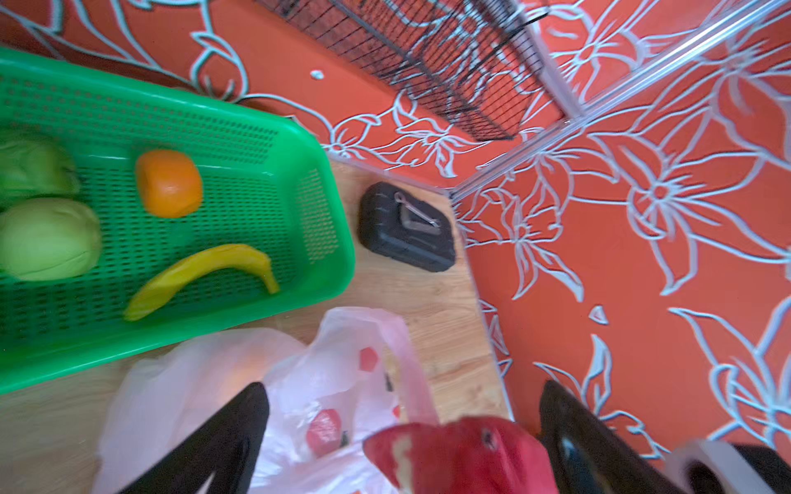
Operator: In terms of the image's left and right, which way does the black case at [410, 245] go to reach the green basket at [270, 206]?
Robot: left
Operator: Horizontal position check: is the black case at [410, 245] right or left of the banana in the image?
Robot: right
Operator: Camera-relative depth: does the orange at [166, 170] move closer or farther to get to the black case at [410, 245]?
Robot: farther
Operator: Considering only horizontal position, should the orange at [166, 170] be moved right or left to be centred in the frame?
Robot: right
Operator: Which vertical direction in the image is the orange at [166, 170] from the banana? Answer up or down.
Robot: up
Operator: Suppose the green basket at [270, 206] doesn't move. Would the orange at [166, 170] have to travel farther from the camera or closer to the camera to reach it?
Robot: farther
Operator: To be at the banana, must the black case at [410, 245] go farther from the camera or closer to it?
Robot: closer
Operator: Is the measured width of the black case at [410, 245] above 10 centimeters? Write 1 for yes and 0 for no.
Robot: 1
